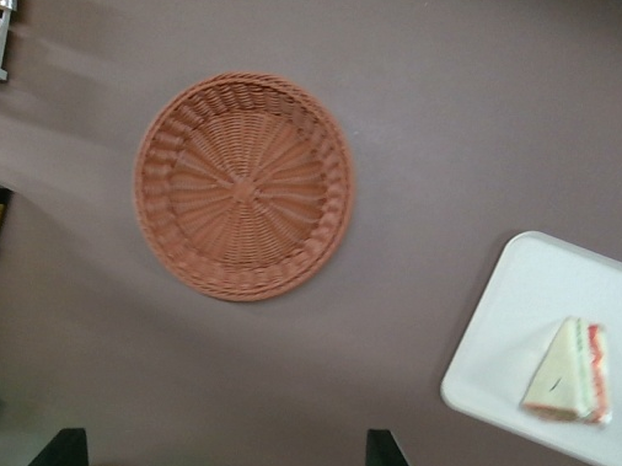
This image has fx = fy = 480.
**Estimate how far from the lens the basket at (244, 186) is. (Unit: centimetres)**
about 66.7 cm

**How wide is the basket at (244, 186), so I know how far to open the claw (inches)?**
about 11.6 in

